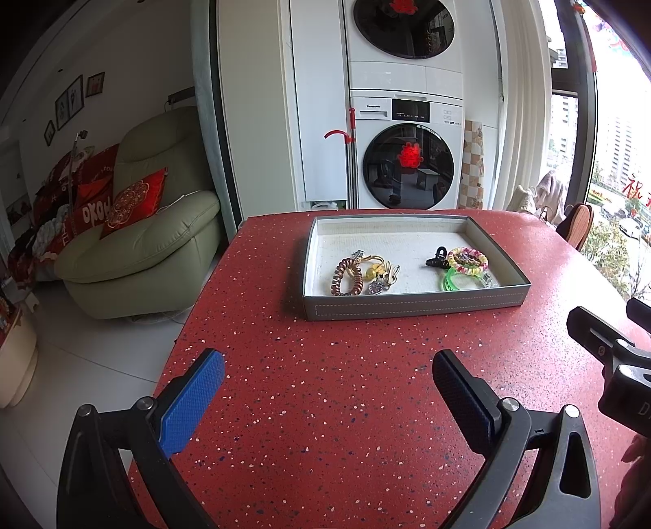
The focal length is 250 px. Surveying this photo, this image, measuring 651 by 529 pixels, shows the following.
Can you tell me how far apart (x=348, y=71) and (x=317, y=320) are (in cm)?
120.4

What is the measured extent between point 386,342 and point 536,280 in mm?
287

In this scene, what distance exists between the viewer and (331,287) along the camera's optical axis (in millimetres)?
306

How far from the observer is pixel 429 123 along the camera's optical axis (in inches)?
39.63

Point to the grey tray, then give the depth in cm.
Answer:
[415, 307], 26.3 cm

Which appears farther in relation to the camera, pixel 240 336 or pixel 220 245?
pixel 220 245

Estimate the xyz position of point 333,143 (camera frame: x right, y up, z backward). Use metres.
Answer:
(0.025, 0.681, -1.141)

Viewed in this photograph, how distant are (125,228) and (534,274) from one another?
54.89 inches

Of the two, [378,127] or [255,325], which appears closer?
[255,325]

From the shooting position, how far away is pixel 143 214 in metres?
0.95

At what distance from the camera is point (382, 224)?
0.43 metres

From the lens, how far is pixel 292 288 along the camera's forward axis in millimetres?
332

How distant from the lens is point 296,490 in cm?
13.6

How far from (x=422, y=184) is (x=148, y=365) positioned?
1604 mm

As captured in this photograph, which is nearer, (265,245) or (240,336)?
(240,336)

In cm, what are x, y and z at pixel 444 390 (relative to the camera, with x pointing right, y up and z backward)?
(4.7, -4.6, -8.7)

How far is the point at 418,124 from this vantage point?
1.02m

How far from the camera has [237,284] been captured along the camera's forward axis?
13.73 inches
